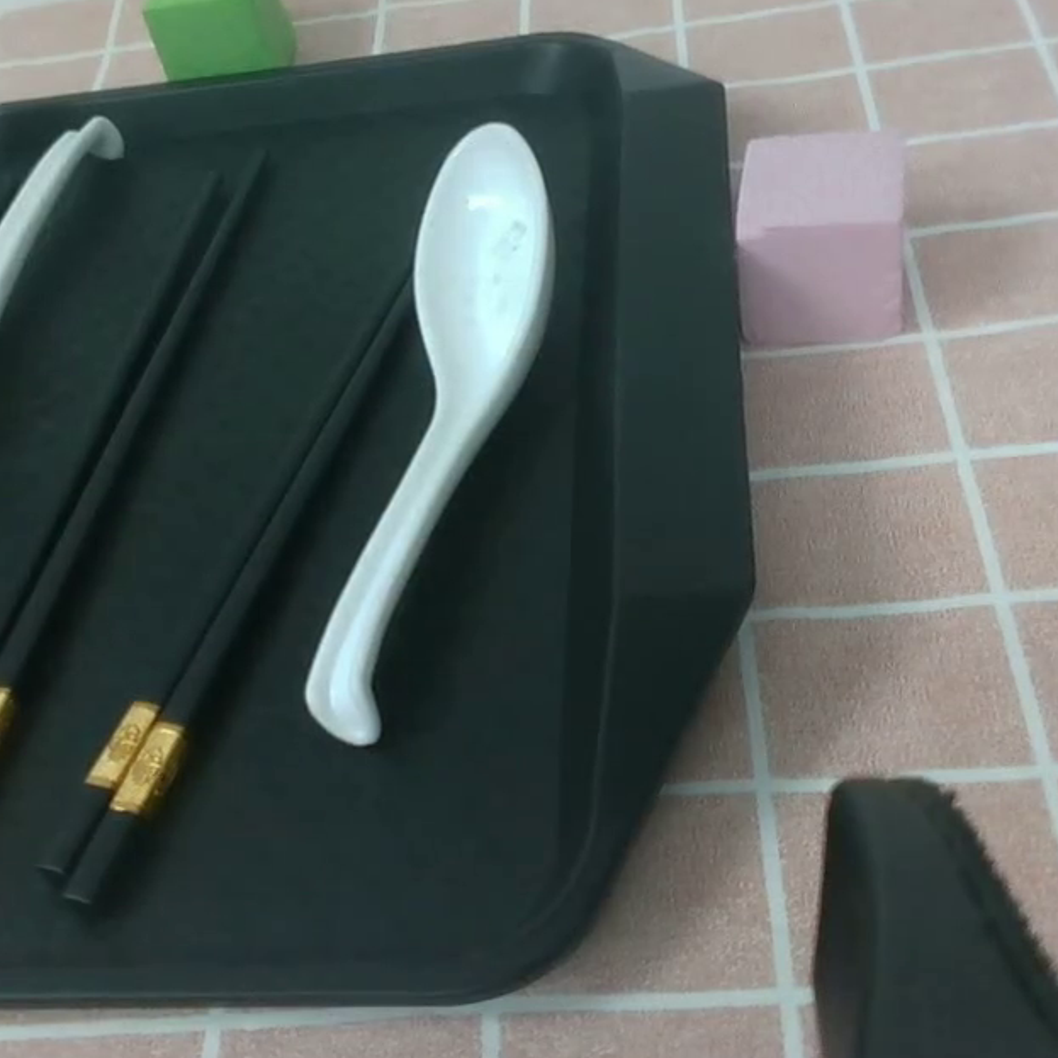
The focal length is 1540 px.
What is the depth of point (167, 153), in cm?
49.0
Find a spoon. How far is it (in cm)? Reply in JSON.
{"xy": [486, 214], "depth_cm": 38.9}
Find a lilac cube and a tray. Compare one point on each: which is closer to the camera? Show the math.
Lilac cube: at (826, 177), depth ≈ 36.5 cm
Tray: at (388, 873), depth ≈ 29.0 cm
Compare the depths: 29.0 < 36.5
Answer: tray
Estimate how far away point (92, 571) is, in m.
0.363
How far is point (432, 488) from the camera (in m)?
0.338
